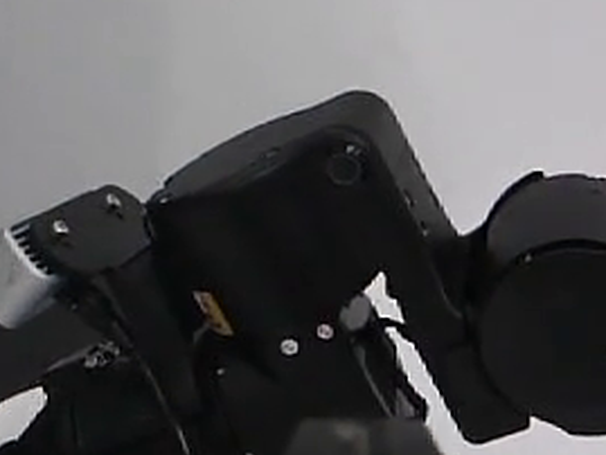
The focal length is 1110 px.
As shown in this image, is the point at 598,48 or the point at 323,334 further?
the point at 598,48

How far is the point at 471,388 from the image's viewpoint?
0.32 m

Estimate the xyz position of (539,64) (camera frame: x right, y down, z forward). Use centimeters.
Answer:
(17.2, -11.9, 79.8)

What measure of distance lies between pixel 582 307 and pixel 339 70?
0.61m

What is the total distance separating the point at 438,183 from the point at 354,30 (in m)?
0.14

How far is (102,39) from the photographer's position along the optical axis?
1036 mm

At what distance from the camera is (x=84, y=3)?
104.0 centimetres

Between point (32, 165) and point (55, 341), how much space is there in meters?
0.53

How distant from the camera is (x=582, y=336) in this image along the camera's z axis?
31.0 centimetres

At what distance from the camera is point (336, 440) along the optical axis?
0.359 feet

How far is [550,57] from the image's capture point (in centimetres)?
79.2

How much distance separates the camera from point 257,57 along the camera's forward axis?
3.090ft

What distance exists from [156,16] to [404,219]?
73.5 centimetres

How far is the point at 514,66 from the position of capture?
81.0 cm

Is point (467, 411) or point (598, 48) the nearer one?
point (467, 411)

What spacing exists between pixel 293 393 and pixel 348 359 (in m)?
0.02

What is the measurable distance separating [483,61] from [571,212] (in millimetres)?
523

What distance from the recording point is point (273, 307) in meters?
0.31

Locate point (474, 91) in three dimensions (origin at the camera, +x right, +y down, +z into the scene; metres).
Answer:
(0.130, -0.103, 0.835)

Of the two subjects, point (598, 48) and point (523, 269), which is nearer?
point (523, 269)

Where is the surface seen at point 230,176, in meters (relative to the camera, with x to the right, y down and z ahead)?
(-0.020, -0.014, 0.302)
